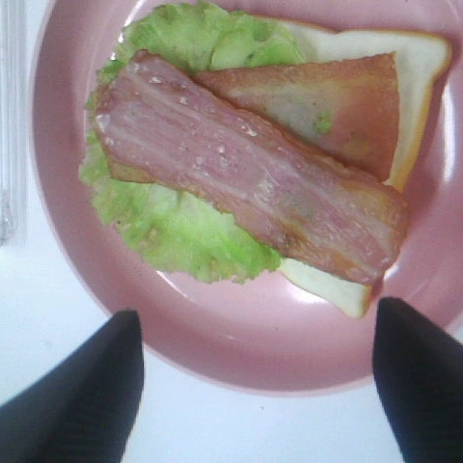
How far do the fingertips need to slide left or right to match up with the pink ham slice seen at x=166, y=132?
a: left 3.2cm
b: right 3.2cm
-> a: left 3.2cm
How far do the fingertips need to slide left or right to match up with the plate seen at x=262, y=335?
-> right 0.8cm
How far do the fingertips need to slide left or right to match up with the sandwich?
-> left 0.4cm
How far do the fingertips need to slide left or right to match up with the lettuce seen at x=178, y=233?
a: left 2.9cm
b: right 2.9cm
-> a: left 2.9cm
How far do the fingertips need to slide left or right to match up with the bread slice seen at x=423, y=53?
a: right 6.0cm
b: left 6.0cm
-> a: right 6.0cm
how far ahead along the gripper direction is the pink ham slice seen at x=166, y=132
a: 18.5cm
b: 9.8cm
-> b: 9.8cm
